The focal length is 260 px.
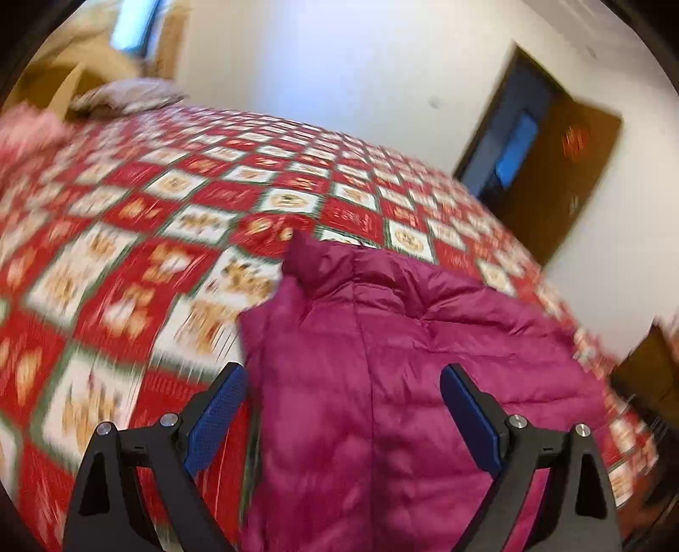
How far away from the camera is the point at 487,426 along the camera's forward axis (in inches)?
2.56

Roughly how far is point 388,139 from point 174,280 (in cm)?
214.2

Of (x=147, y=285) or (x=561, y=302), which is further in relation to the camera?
(x=561, y=302)

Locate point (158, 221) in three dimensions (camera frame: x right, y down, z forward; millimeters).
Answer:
(-217, -84, 243)

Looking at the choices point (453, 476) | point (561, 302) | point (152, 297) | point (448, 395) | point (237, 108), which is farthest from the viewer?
point (237, 108)

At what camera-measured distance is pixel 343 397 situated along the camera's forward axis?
0.14 metres

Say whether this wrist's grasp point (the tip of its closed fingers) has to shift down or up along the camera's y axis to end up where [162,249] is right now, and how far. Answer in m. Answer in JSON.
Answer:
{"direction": "up", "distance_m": 0.079}

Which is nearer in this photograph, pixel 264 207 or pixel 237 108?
pixel 264 207

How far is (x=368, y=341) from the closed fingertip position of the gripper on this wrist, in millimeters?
46

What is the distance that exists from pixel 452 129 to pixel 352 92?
0.90 m

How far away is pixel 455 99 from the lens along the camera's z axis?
1.58 meters

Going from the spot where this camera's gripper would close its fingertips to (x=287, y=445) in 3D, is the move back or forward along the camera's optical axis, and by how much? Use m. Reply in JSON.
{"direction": "back", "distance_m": 0.022}

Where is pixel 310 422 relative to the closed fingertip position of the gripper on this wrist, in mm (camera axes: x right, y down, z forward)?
(-16, 31, -11)

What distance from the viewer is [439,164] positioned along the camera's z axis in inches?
79.17

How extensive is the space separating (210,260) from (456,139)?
7.723ft

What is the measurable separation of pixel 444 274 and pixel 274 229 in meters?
0.20

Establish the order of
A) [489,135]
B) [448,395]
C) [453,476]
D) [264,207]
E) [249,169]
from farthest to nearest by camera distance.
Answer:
[489,135] > [249,169] > [264,207] > [453,476] > [448,395]

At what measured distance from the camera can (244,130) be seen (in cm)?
63.0

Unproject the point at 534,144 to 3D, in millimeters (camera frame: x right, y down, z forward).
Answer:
(1986, -1532, 1826)

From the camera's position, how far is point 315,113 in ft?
5.49

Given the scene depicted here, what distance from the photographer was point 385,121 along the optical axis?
1754 mm

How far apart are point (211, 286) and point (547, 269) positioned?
2539mm

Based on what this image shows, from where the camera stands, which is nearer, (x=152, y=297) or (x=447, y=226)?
(x=152, y=297)

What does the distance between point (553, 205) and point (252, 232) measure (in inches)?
99.73

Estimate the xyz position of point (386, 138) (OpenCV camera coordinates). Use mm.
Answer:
(354, -1260, 1850)

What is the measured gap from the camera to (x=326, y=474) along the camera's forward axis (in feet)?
0.35

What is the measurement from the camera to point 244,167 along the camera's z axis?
0.42m
